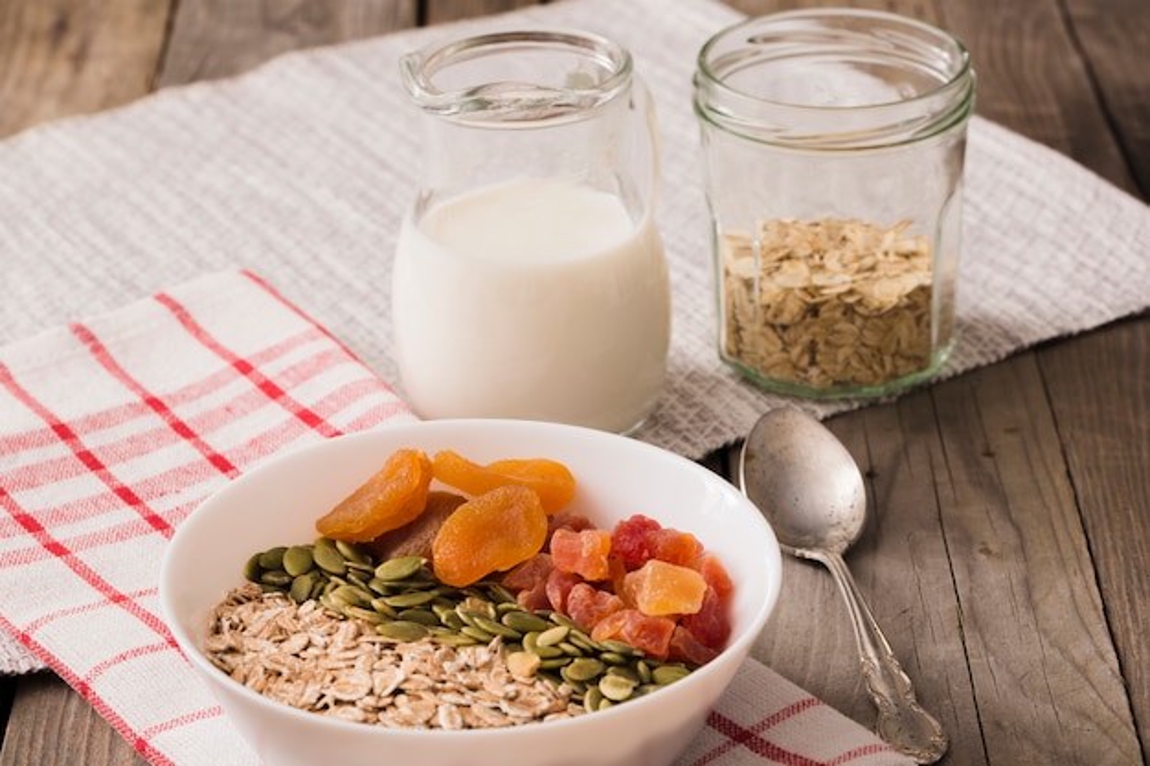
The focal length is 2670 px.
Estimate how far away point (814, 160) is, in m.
0.79
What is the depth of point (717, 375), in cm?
82.5
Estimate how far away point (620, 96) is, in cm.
74.8
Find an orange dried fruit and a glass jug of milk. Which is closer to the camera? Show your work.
Orange dried fruit: pixel (509, 474), depth ≈ 68.0 cm
Glass jug of milk: pixel (531, 234), depth ≈ 76.3 cm
Comparison: 68.0 < 76.3
Closer: orange dried fruit
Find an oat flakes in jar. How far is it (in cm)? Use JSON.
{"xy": [834, 197], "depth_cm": 80.1}
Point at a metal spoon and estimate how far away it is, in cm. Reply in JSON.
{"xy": [823, 533], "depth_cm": 72.4}
